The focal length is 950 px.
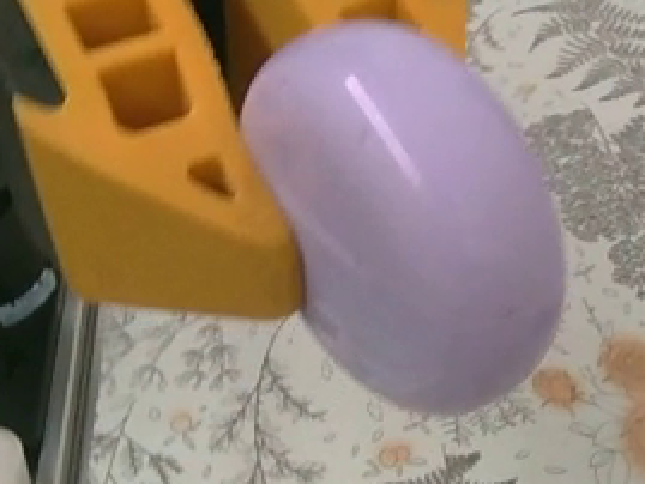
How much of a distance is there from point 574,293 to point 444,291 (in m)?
0.384

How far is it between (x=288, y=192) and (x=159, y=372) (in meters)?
0.350

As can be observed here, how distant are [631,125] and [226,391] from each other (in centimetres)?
28.7

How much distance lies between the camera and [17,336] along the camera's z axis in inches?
18.15

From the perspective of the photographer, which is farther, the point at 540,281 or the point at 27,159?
the point at 27,159

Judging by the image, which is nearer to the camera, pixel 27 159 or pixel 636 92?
pixel 27 159

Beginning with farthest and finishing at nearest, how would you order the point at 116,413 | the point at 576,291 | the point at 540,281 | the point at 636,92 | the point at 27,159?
the point at 636,92 → the point at 576,291 → the point at 116,413 → the point at 27,159 → the point at 540,281

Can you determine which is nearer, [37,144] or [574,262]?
[37,144]

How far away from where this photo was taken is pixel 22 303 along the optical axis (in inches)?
18.27

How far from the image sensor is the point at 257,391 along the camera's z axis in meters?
0.438

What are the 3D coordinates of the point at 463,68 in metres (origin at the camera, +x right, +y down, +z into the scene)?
(0.016, -0.020, 0.106)

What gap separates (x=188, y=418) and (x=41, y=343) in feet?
0.275

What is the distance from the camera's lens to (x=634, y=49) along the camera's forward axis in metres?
0.601

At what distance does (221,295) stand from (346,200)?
0.093 feet

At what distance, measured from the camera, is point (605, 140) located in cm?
54.2

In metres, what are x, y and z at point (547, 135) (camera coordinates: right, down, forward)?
(0.133, -0.063, 0.548)

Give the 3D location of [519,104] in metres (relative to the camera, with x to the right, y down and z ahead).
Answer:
(0.120, -0.084, 0.569)

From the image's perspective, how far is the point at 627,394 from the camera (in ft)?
1.387

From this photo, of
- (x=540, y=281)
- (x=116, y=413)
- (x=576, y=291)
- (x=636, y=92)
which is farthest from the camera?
(x=636, y=92)

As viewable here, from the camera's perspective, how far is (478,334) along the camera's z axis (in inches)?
3.95

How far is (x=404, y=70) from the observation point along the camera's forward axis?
10.3cm

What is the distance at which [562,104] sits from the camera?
1.859 ft
